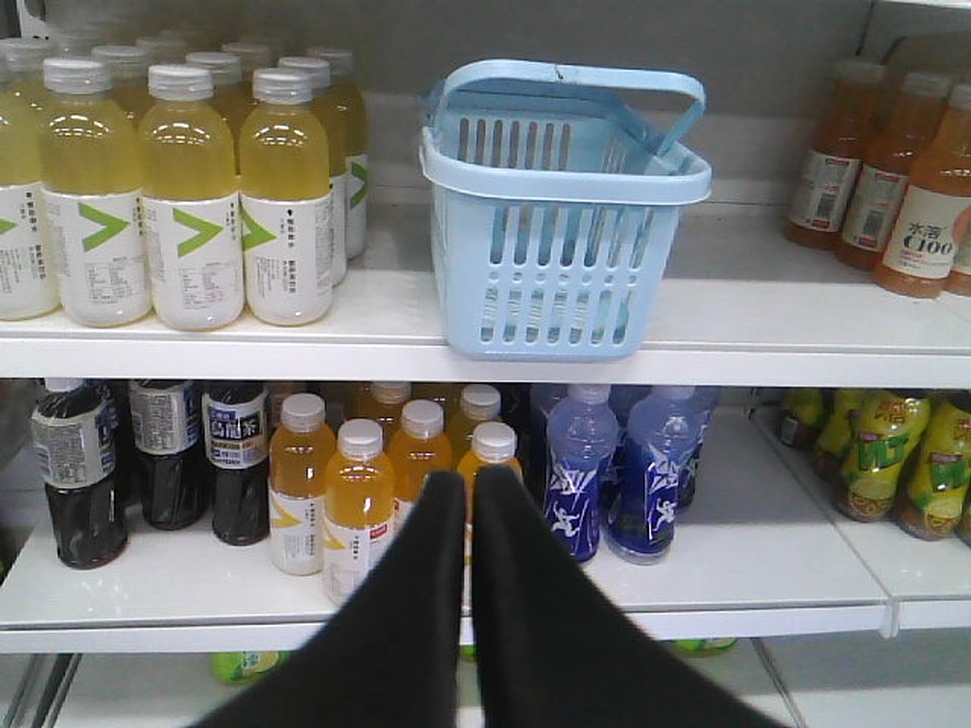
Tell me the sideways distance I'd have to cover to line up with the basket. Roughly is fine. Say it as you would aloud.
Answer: Right: seven centimetres
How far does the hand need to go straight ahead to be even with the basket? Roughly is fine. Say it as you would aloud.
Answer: Thirty-seven centimetres
